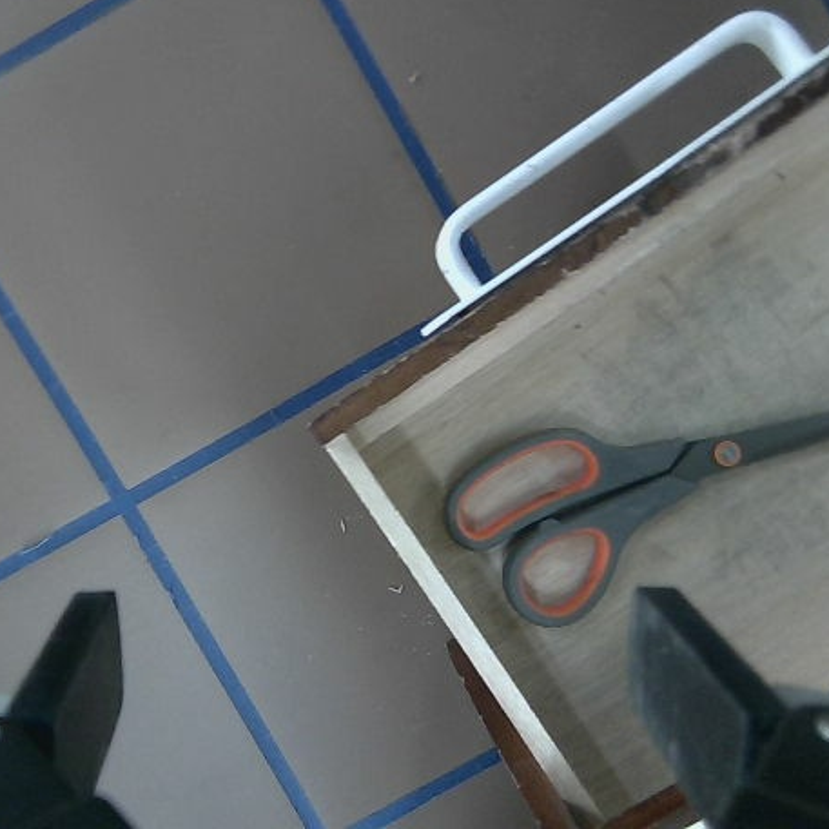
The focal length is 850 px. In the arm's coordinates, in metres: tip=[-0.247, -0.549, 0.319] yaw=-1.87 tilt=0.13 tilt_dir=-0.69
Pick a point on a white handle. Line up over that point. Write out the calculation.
White handle: at (760, 29)
Going straight down, the gripper lands at: (333, 460)
Offset right in the picture: about 0.166 m
Offset up in the picture: about 0.161 m
Picture right, in the arm's axes = (cos(yaw), sin(yaw)) = (cos(-1.87), sin(-1.87)) = (-0.295, -0.956)
Picture up, in the arm's axes = (-sin(yaw), cos(yaw)) = (0.956, -0.295)
Move = offset right * picture right + offset up * picture up = 0.166 * (-0.295, -0.956) + 0.161 * (0.956, -0.295) = (0.105, -0.206) m
Target = tip + move = (-0.247, -0.549) + (0.105, -0.206) = (-0.142, -0.755) m
Length of the move = sqrt(0.105^2 + (-0.206)^2) = 0.231 m
Already lined up (within 0.02 m)? 0.231 >= 0.02, so no
